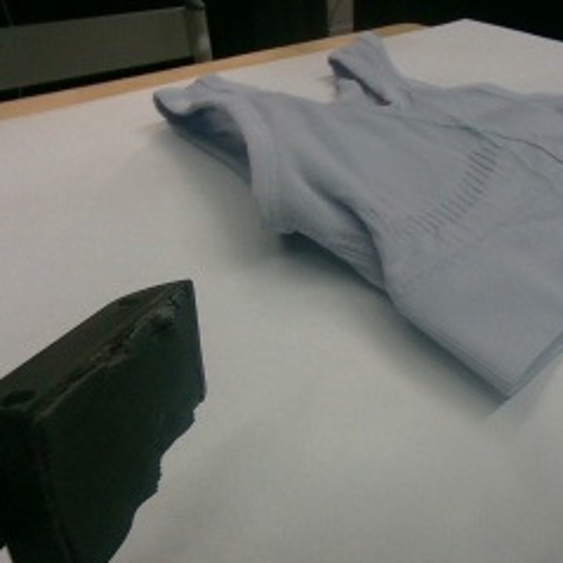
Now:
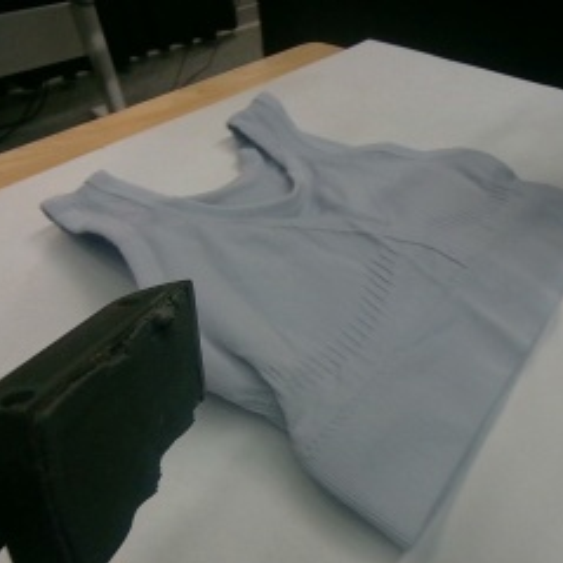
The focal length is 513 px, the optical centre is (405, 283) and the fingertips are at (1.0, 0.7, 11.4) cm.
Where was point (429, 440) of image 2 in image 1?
[532, 306]
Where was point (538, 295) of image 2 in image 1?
out of view
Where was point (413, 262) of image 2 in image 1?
[517, 156]
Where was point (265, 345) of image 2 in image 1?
[364, 193]
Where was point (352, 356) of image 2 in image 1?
[450, 223]
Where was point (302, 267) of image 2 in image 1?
[402, 148]
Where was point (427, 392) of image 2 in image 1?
[529, 266]
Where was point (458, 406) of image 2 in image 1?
[562, 284]
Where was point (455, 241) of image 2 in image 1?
[560, 150]
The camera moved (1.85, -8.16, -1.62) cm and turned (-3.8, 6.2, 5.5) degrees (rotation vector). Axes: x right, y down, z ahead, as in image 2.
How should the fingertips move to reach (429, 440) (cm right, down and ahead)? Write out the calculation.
Match in image 1: (532, 306)
Lens distortion: small
With the camera's turn undone = (532, 306) rotated by (3.8, -6.2, -5.5) degrees = (474, 262)
Shift in y = 262 - 440 = -178 px
Pixels from centre = 262 - 283 = -21 px
Depth = (focal length * move down - pixels from centre * move ahead) / shift = (513 * (-8.16) - (-21) * (-1.62)) / (-178) = (-4186.08 - 34.02) / (-178) = -4220.1 / (-178) = 23.7 cm
Right of the camera = (x - centre x) * depth / focal length = (429 - 405) * 23.7 / 513 = 1.1 cm
Down from the camera = (y - centre y) * depth / focal length = (440 - 283) * 23.7 / 513 = 7.3 cm
Offset = (right, down, depth) - fingertips = (1.1, 7.3, 23.7) - (1.0, 0.7, 11.4) = (0.1, 6.6, 12.3) cm
Between the fingers? no
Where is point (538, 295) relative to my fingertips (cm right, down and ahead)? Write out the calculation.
Match in image 1: out of view, so can't triangulate
Depth ~ 32.1 cm
Right of the camera = (x - centre x) * depth / focal length = (538 - 405) * 32.1 / 513 = 8.3 cm
Down from the camera = (y - centre y) * depth / focal length = (295 - 283) * 32.1 / 513 = 0.8 cm
Offset = (right, down, depth) - fingertips = (8.3, 0.8, 32.1) - (1.0, 0.7, 11.4) = (7.3, 0.1, 20.7) cm
Between the fingers? no
